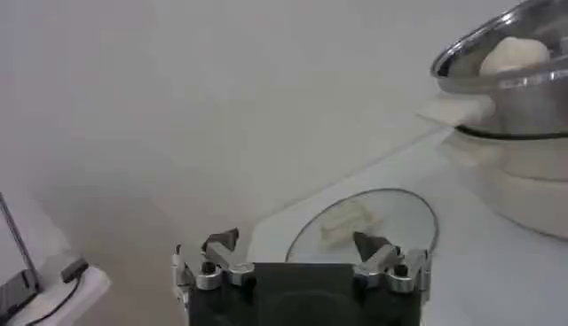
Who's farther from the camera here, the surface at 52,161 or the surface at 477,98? The surface at 52,161.
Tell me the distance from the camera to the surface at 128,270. 93.7 centimeters.
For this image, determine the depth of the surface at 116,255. 91.5 centimeters.
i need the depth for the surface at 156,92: 70.4 centimeters.
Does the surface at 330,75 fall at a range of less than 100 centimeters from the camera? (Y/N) Y.
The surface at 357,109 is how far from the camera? 68.8 centimeters.
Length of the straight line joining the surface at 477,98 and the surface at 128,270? 103.2 centimeters.
